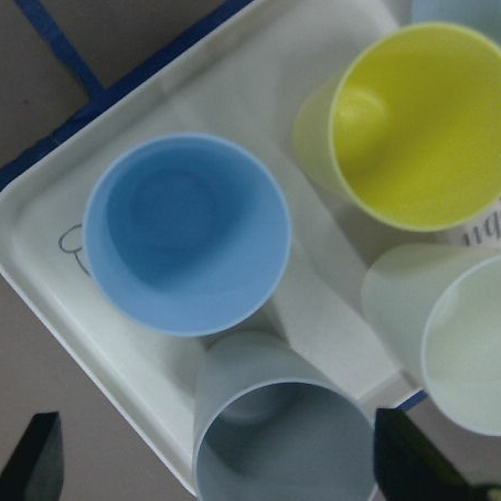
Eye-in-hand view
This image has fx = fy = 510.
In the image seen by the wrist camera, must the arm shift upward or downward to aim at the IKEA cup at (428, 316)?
Up.
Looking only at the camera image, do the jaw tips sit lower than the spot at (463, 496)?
No.
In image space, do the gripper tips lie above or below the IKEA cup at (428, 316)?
Below.
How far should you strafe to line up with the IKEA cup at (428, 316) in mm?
Right: 86 millimetres.
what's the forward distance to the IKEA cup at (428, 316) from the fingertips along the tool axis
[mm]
About 39 millimetres.
